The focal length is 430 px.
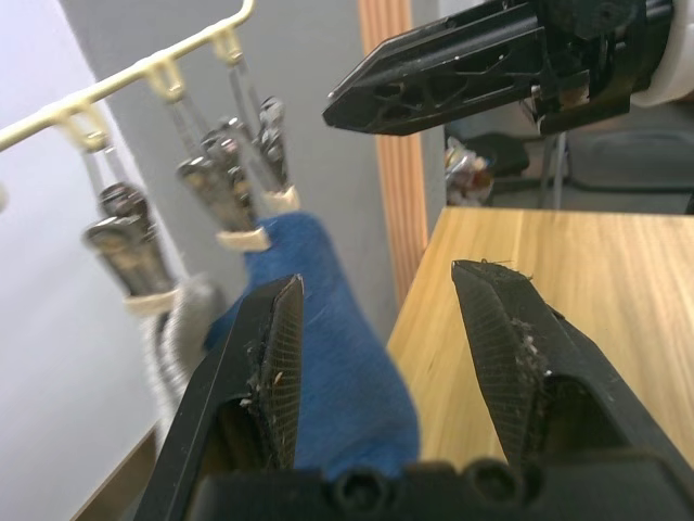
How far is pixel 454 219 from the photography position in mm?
525

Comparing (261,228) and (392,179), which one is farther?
(392,179)

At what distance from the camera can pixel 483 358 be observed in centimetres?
8.8

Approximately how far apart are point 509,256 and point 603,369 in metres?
0.406

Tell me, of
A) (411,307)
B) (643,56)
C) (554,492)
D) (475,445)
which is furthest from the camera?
(411,307)

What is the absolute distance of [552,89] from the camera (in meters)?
0.142

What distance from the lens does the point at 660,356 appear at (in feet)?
1.052

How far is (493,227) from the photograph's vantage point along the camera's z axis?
49.8 centimetres

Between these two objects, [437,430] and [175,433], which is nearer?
[175,433]

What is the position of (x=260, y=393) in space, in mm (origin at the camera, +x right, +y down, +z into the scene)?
(-14, 21, 65)

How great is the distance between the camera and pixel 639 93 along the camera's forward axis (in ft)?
0.477

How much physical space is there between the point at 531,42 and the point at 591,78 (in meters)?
0.024

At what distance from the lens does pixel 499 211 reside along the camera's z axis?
0.525 metres

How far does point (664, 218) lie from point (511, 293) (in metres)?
0.484

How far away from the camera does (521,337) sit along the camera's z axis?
70mm

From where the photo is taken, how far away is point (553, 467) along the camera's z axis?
54 mm

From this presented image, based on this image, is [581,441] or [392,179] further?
[392,179]

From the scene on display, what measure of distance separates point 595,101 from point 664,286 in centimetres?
31.5

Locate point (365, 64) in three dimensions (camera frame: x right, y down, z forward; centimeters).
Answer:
(0.5, -6.7, 15.0)

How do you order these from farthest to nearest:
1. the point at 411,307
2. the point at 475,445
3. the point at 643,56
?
the point at 411,307
the point at 475,445
the point at 643,56

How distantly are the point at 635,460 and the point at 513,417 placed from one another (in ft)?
0.067

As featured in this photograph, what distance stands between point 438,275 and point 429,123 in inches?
11.76

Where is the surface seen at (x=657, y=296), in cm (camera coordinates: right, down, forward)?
(26.7, 3.6, 37.0)
